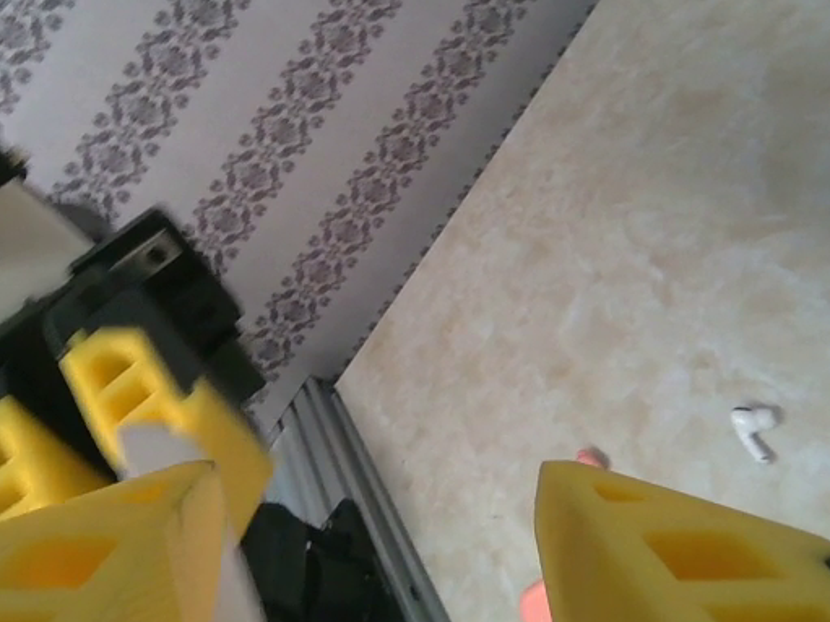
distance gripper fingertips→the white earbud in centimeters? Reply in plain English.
Something like 34.9 cm.
